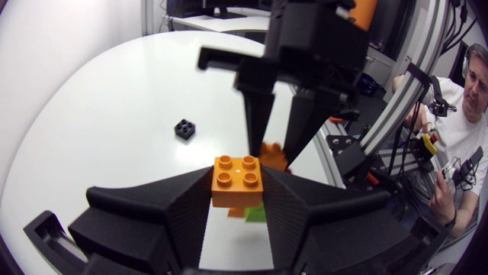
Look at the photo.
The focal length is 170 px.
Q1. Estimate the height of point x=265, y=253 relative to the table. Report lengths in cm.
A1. 0.0

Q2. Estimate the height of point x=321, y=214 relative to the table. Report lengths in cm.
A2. 22.6

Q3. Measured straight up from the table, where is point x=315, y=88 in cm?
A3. 20.2

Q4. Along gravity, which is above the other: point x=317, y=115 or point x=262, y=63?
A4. point x=262, y=63

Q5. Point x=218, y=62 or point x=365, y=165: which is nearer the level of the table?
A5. point x=365, y=165

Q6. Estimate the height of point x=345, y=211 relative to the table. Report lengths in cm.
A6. 22.7

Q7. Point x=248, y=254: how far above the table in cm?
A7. 0.0

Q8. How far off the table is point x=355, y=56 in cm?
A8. 24.8

